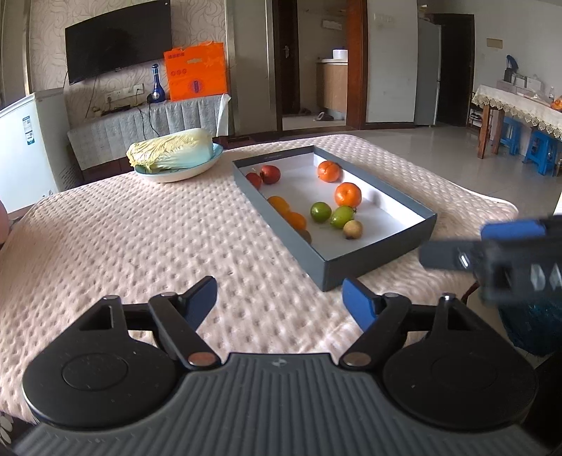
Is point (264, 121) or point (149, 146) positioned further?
point (264, 121)

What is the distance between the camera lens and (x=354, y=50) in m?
2.29

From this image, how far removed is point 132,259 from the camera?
30.4 cm

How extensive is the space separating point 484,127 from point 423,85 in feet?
3.89

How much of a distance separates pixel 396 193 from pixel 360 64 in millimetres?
2607

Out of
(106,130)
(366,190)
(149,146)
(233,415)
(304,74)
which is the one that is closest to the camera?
(233,415)

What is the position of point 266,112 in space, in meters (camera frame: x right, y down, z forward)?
(-0.130, -0.973, 2.241)

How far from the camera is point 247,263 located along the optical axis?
29.5 centimetres

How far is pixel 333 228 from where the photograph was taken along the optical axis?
34.1cm

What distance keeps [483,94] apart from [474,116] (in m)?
1.81

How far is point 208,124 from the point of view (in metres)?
1.74

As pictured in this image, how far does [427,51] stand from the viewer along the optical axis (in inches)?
95.65

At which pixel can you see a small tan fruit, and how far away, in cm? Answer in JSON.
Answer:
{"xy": [352, 229], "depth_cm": 31.0}

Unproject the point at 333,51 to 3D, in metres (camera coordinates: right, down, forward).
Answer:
(0.704, -2.240, 2.913)

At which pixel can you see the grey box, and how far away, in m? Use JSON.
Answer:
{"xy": [368, 261], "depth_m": 0.260}

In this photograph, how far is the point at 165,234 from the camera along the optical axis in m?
0.35

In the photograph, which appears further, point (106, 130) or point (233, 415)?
point (106, 130)

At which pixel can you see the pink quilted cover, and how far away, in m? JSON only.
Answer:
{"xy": [140, 239], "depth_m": 0.342}

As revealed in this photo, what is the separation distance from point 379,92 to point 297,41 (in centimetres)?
143.9

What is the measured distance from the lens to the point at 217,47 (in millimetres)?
1429

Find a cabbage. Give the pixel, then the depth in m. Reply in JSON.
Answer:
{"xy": [172, 149], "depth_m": 0.501}

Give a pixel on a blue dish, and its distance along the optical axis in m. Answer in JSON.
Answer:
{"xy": [196, 170], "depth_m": 0.494}
